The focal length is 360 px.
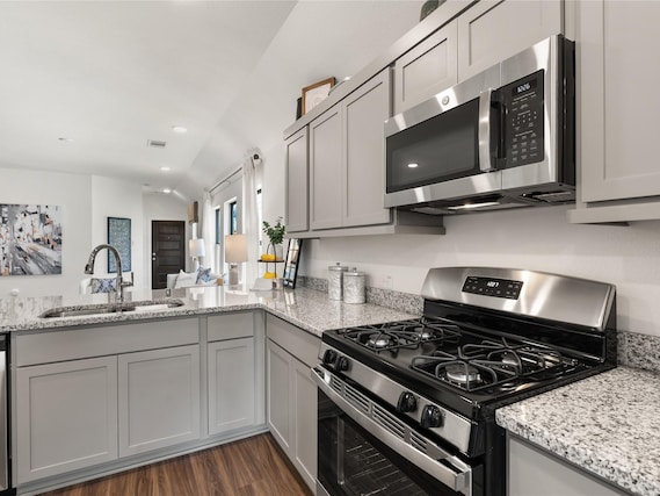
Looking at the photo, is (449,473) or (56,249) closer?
(449,473)

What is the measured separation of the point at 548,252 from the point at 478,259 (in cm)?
32

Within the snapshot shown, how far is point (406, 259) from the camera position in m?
2.04

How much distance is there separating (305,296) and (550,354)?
171 cm

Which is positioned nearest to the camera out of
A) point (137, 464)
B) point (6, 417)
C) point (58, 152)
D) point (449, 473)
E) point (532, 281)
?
point (449, 473)

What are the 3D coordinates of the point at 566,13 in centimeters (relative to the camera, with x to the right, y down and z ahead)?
(64, -64, 99)

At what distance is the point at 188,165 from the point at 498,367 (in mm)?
5950

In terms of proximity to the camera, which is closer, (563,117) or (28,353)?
(563,117)

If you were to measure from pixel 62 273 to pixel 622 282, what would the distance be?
752cm

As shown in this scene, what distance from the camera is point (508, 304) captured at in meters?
1.34

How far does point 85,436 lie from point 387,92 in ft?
7.65

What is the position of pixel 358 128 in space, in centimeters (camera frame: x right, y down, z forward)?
(15, -62, 189)

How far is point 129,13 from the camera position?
2.13 meters

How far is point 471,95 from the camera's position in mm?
1203

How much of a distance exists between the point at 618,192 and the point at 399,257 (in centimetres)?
126

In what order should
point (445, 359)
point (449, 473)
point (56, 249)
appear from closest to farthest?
point (449, 473) < point (445, 359) < point (56, 249)

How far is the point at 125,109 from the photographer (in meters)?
3.55

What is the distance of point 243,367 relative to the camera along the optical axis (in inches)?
91.3

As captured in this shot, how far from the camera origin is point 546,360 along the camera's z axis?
112cm

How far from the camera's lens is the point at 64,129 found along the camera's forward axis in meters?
4.09

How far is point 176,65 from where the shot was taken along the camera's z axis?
274 centimetres

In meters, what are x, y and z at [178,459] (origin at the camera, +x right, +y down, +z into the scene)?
(-0.91, 1.26, 2.16)
